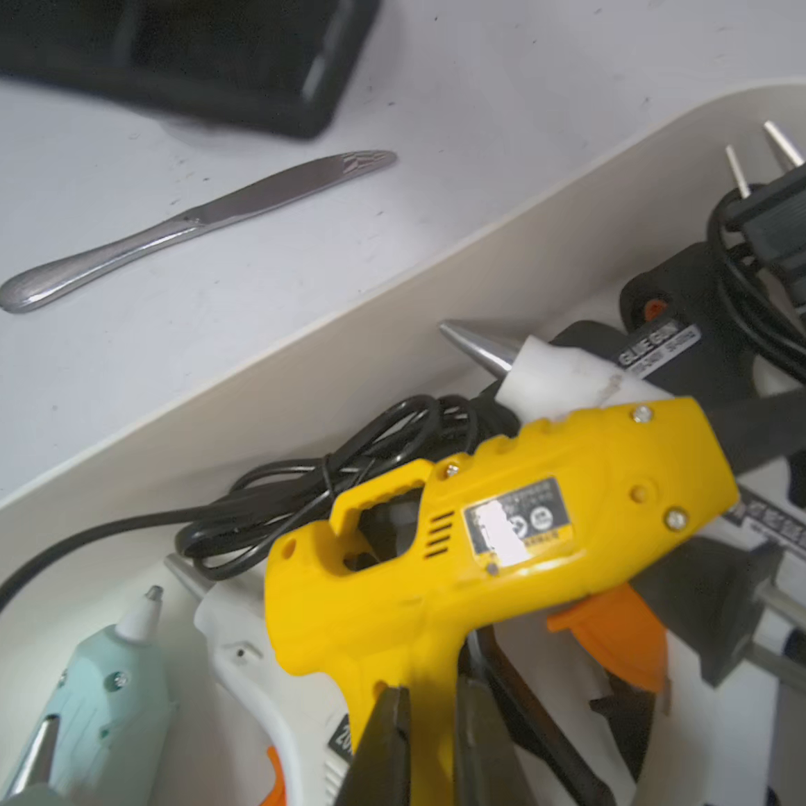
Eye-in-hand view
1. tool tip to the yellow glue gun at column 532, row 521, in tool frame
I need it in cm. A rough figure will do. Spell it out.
right: two centimetres, then up: three centimetres, then forward: one centimetre
